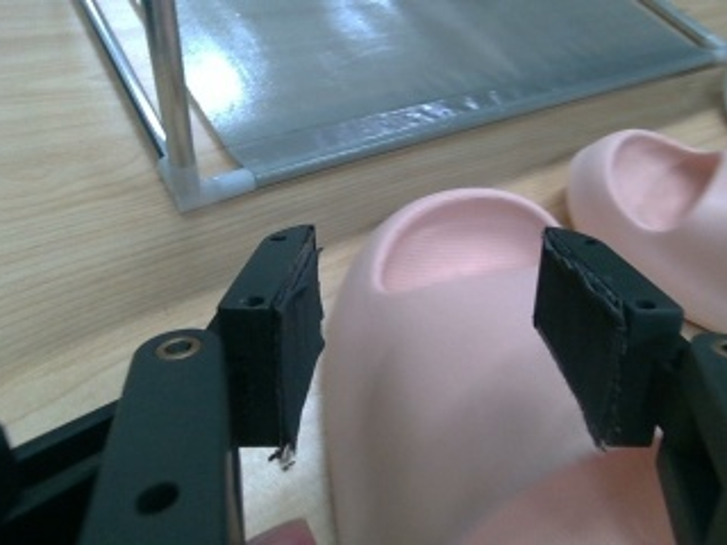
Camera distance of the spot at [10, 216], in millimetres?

Maybe 207 millimetres.

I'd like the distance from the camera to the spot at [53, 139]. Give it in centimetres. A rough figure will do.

Around 23 centimetres.

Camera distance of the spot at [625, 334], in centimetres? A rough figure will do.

I'd say 7 centimetres.

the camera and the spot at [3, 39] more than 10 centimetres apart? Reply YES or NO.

YES

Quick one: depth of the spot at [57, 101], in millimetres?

That's 248 millimetres.

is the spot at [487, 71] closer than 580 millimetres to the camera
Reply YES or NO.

YES

